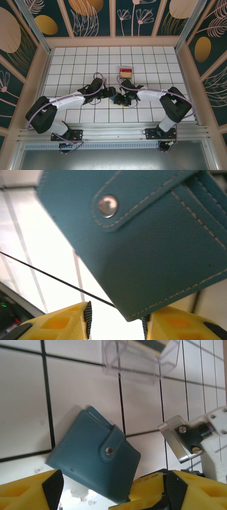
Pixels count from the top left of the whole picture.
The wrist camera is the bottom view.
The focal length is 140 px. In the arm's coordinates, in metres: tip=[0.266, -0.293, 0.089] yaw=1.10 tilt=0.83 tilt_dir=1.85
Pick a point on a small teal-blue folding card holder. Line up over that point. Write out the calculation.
Small teal-blue folding card holder: at (93, 459)
Where the gripper would land: (76, 462)
Error right in the image ≈ 0.019 m
Error up in the image ≈ 0.001 m
Image right, in the arm's axes = (cos(yaw), sin(yaw)) = (cos(1.10), sin(1.10)) = (0.454, 0.891)
Image up, in the arm's axes = (-sin(yaw), cos(yaw)) = (-0.891, 0.454)
Move = error right · image right + error up · image up = 0.019 · (0.454, 0.891) + 0.001 · (-0.891, 0.454) = (0.008, 0.017) m
New position = tip + move = (0.266, -0.293) + (0.008, 0.017) = (0.274, -0.276) m
Distance to move = √(0.008² + 0.017²) = 0.019 m
Already lined up (within 0.02 m)? 0.019 < 0.02, so yes
